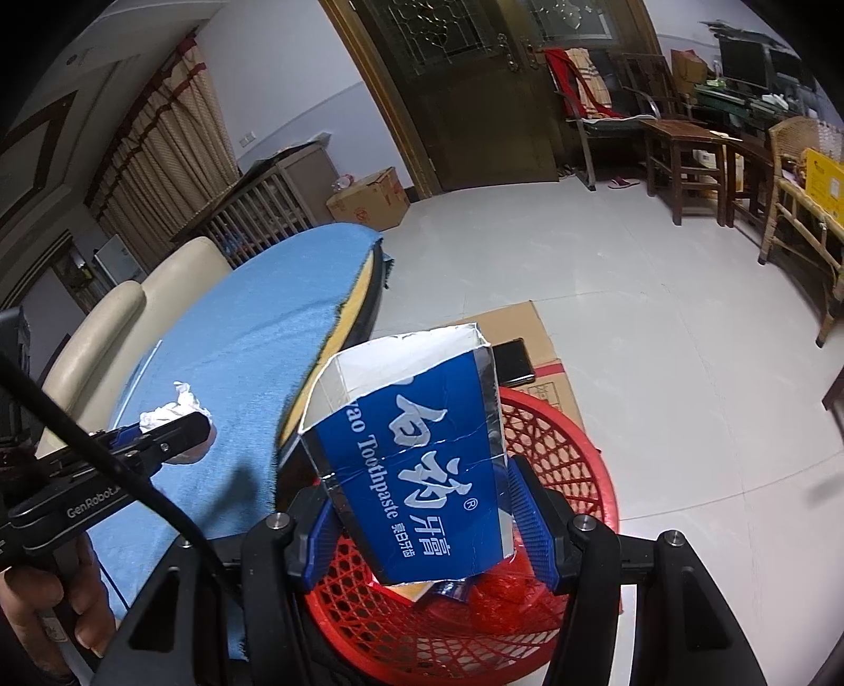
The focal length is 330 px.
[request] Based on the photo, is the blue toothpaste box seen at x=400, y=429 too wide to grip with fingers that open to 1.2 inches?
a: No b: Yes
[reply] b
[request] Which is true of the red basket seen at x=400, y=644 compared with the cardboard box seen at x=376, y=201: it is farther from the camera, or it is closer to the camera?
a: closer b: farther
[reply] a
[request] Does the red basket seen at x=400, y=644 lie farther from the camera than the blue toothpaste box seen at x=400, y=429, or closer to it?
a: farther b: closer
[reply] a
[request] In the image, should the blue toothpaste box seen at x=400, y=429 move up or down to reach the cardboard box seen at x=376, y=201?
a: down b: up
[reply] b
